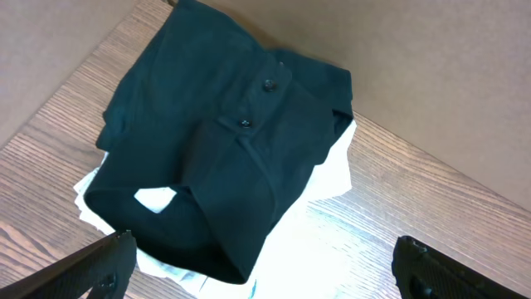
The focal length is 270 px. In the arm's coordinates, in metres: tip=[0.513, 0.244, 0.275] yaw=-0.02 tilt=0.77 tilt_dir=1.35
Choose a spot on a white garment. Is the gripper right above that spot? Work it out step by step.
White garment: at (328, 183)
Spot straight below the gripper: (235, 237)
Error right in the picture: about 0.118 m
Error up in the picture: about 0.061 m
Picture right, in the arm's axes = (cos(yaw), sin(yaw)) = (cos(-0.02), sin(-0.02)) = (1.000, -0.020)
Picture up, in the arm's axes = (-sin(yaw), cos(yaw)) = (0.020, 1.000)
Move = error right * picture right + error up * picture up = 0.118 * (1.000, -0.020) + 0.061 * (0.020, 1.000) = (0.119, 0.059) m
Goal = tip + move = (0.513, 0.244) + (0.119, 0.059) = (0.632, 0.303) m
Length of the move = sqrt(0.119^2 + 0.059^2) = 0.133 m
Lined up (within 0.02 m)? 0.133 >= 0.02, so no
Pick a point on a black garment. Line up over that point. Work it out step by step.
Black garment: at (227, 115)
Spot straight below the gripper: (235, 237)
Error right in the picture: about -0.012 m
Error up in the picture: about 0.095 m
Picture right, in the arm's axes = (cos(yaw), sin(yaw)) = (cos(-0.02), sin(-0.02)) = (1.000, -0.020)
Picture up, in the arm's axes = (-sin(yaw), cos(yaw)) = (0.020, 1.000)
Move = error right * picture right + error up * picture up = -0.012 * (1.000, -0.020) + 0.095 * (0.020, 1.000) = (-0.010, 0.095) m
Goal = tip + move = (0.513, 0.244) + (-0.010, 0.095) = (0.503, 0.339) m
Length of the move = sqrt((-0.010)^2 + 0.095^2) = 0.096 m
Lined up to begin with (within 0.02 m)? 0.096 >= 0.02, so no
